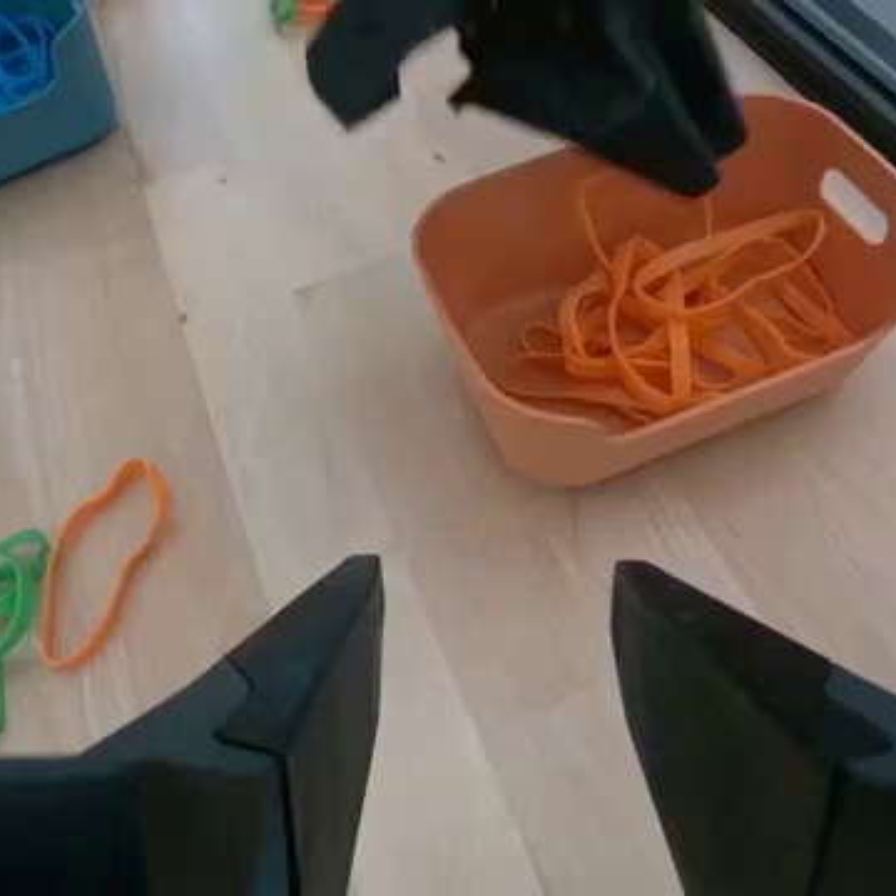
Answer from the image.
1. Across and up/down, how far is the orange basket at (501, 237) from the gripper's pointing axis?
Right: 1.4 centimetres, then up: 2.5 centimetres
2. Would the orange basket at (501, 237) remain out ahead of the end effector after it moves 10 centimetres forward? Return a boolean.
True
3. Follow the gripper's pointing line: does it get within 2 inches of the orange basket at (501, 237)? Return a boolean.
True
